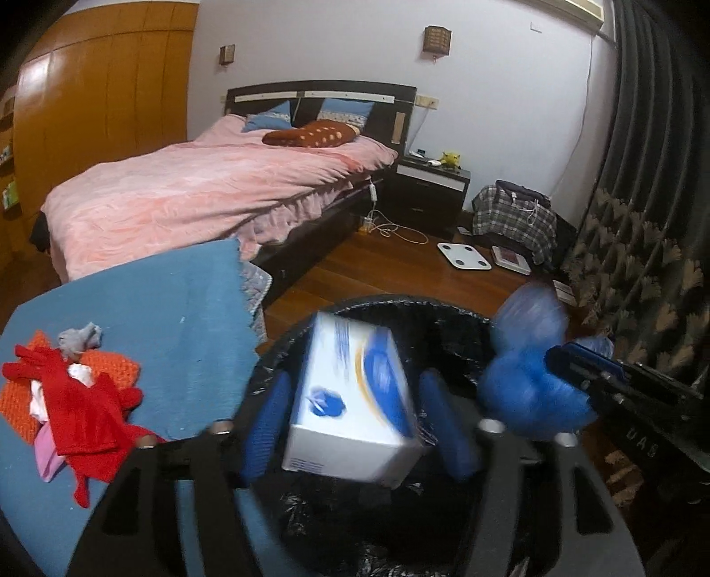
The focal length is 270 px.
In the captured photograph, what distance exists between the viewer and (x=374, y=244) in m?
1.573

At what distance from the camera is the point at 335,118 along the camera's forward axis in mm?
1664

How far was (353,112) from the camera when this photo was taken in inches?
64.51

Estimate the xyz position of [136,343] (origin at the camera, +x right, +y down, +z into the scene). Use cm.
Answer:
(-27.0, 5.1, 25.4)

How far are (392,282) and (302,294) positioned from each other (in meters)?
0.431

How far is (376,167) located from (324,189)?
602 mm

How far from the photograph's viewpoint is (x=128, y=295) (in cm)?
31.3

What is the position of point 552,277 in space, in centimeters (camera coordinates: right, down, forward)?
(142.7, -18.0, 158.8)

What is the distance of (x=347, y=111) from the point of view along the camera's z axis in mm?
1647

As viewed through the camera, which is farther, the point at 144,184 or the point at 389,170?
the point at 389,170

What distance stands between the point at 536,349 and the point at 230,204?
0.814 m

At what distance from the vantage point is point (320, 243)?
4.193ft

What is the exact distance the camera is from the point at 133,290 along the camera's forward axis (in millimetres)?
325

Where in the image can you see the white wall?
(510,89)

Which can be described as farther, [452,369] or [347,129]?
[347,129]

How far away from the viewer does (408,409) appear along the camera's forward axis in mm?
113

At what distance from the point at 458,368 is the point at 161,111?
3715 mm
